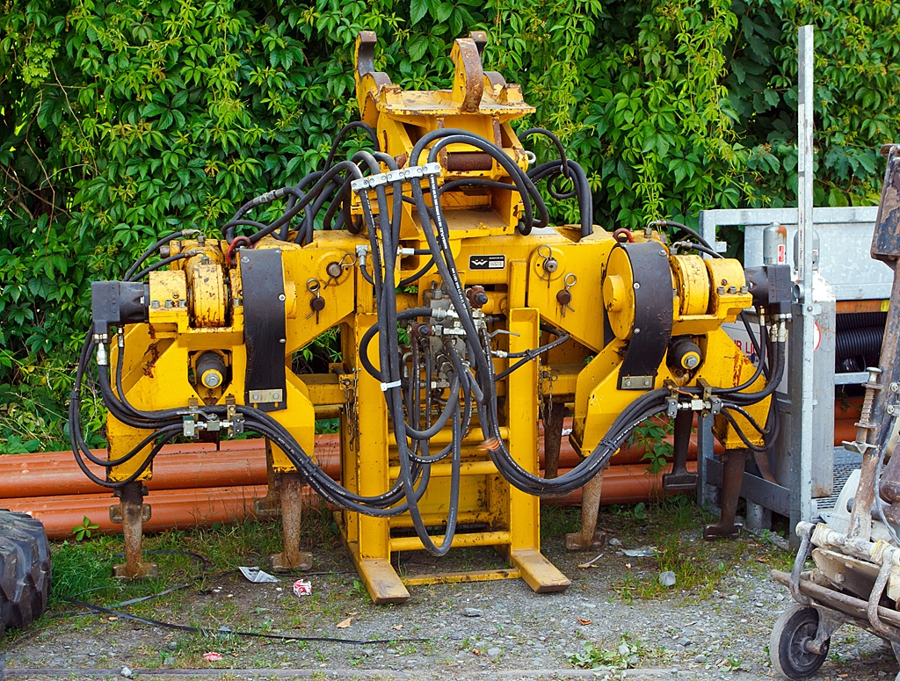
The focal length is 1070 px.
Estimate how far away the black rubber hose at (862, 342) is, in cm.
620.7
